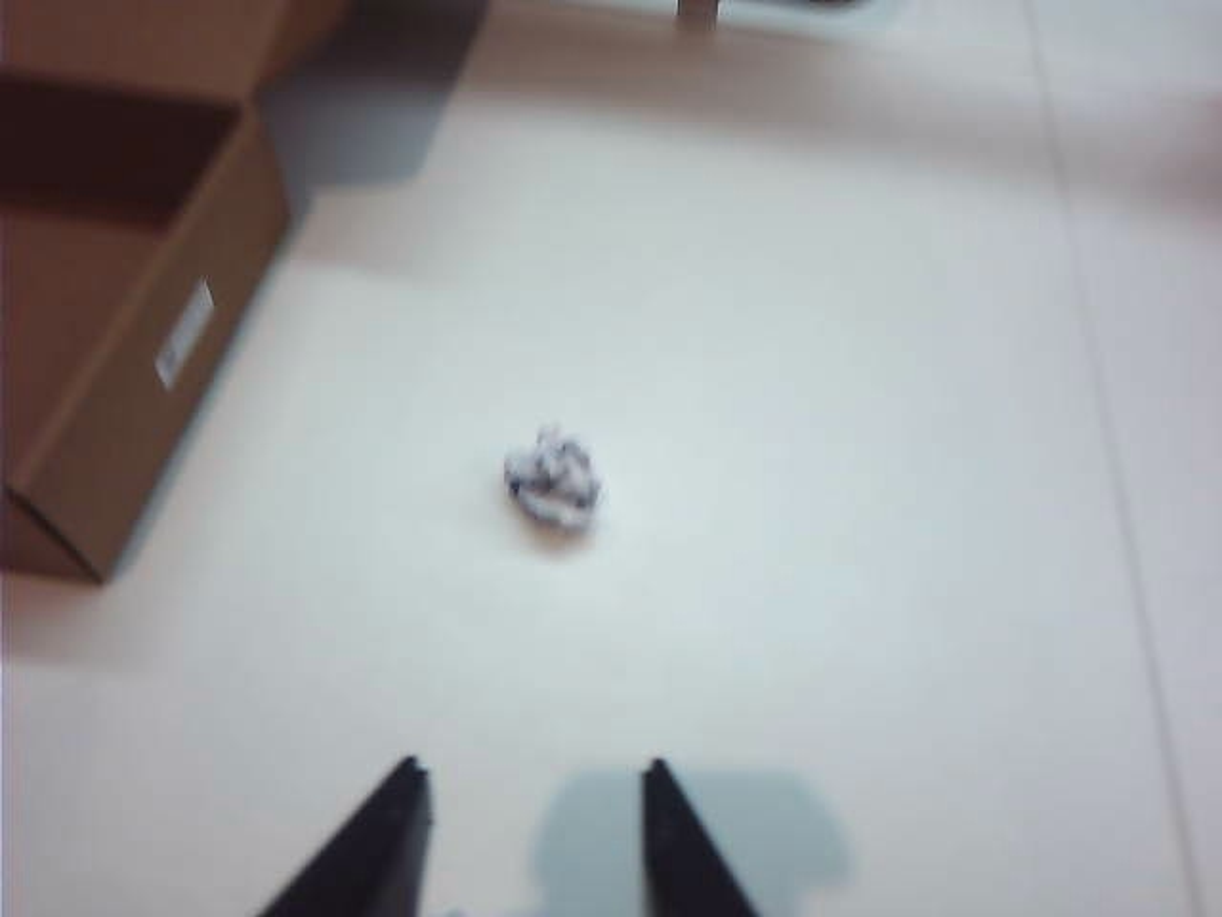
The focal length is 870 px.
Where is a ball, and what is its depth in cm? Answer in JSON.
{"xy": [550, 480], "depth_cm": 30.5}
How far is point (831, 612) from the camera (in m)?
0.302
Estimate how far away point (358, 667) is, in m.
0.281
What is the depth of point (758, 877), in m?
0.253
